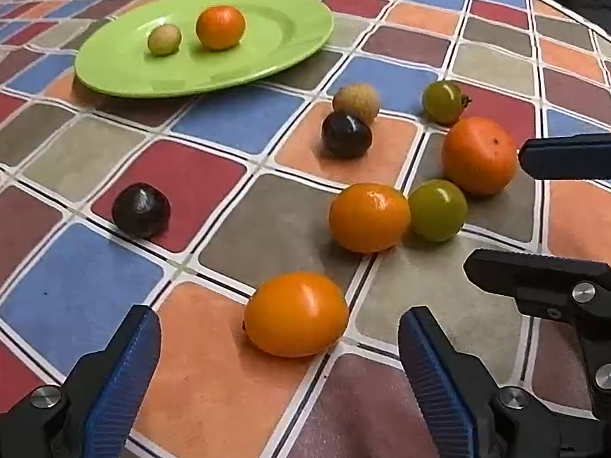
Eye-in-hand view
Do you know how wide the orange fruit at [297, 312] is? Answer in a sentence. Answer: In reality, the orange fruit at [297, 312] is 3.7 cm wide.
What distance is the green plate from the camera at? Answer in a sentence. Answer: The green plate lies at roughly 35.3 cm from the camera.
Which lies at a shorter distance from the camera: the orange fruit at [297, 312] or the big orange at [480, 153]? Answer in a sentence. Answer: Looking at the orange fruit at [297, 312] and the big orange at [480, 153], what sits nearer the lens is the orange fruit.
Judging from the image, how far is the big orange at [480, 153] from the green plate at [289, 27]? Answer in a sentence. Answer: The estimated distance from the green plate at [289, 27] to the big orange at [480, 153] is 22.3 cm.
